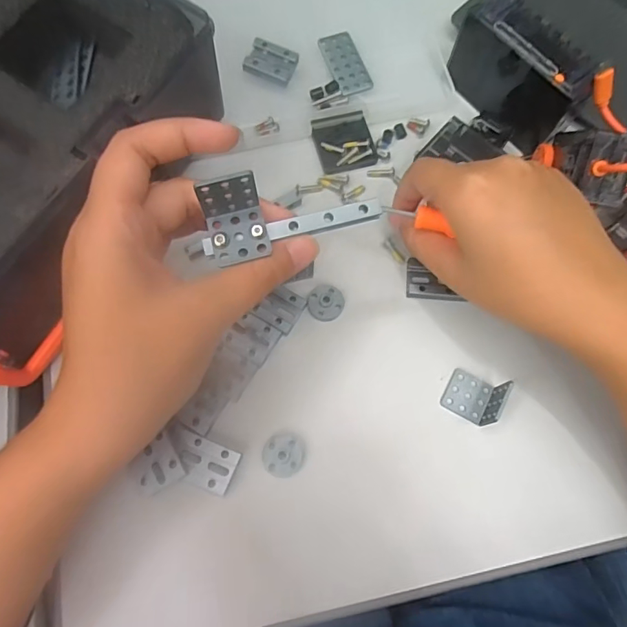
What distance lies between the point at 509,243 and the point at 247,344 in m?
0.146

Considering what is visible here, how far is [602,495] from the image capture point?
26.0 cm

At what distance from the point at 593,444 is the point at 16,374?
0.309 meters

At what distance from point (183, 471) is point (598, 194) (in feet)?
0.885

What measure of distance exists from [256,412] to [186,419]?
38 millimetres

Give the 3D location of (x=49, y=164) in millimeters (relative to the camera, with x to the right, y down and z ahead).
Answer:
(-125, -70, 225)

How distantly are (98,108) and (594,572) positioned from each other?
1.577 feet

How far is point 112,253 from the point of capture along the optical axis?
17.6 cm

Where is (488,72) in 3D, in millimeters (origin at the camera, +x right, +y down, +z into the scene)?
(128, -176, 349)

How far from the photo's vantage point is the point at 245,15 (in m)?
0.343

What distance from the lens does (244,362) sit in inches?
10.58

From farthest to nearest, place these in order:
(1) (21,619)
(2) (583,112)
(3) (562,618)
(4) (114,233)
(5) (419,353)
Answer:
(3) (562,618)
(2) (583,112)
(5) (419,353)
(1) (21,619)
(4) (114,233)

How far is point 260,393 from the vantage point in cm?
27.1

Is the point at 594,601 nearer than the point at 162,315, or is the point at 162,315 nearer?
the point at 162,315

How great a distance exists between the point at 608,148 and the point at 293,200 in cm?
17.9

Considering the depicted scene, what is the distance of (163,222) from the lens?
20.1cm

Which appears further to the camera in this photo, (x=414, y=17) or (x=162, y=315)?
(x=414, y=17)

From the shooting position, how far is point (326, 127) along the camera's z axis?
320 mm

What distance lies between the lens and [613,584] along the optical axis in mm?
392

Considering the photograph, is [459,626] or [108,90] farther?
[459,626]

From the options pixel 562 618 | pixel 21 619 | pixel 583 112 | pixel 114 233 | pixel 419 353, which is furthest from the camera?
pixel 562 618

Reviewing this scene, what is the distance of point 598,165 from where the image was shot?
258 mm

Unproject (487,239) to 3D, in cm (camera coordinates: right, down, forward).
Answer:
(8.0, -3.4, 21.9)
